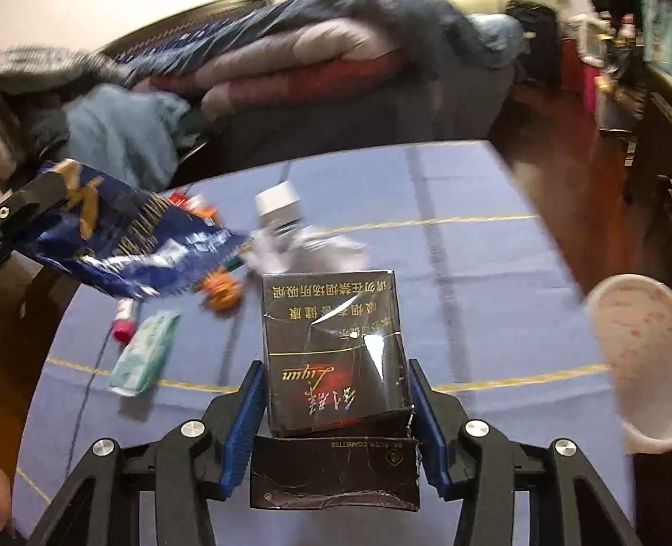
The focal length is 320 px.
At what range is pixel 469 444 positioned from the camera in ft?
0.217

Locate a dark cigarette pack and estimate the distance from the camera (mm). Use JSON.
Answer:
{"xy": [334, 349], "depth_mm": 107}

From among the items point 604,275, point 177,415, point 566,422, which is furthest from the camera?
point 604,275

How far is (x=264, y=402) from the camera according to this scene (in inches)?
3.98

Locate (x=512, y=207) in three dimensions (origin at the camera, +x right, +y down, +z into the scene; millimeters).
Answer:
(172, -66, 272)

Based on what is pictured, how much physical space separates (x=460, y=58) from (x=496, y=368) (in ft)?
2.581

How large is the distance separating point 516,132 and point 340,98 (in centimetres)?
133.9

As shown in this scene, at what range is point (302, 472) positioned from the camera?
84mm

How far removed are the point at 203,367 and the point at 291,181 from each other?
0.246 meters

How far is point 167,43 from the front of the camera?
1531 millimetres

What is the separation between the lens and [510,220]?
10.22 inches

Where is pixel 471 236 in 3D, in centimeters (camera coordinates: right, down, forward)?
(11.7, -3.2, 25.6)

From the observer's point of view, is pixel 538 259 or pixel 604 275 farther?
pixel 604 275

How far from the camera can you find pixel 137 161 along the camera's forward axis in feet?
2.000

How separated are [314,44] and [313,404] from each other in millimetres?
587

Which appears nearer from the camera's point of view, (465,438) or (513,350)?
(465,438)

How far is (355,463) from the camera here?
8.4 centimetres

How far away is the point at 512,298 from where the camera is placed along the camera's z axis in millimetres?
207
